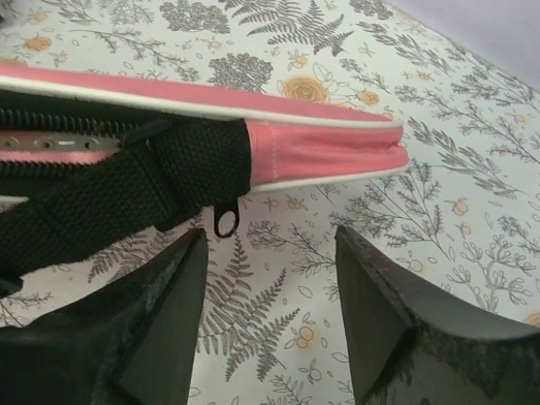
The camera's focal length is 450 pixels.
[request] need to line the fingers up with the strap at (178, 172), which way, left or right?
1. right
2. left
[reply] 2.
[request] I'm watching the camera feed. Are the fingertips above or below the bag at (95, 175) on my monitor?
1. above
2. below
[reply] 2.
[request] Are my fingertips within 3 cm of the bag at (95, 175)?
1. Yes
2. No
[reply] 2.
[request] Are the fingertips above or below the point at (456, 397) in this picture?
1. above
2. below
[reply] 1.
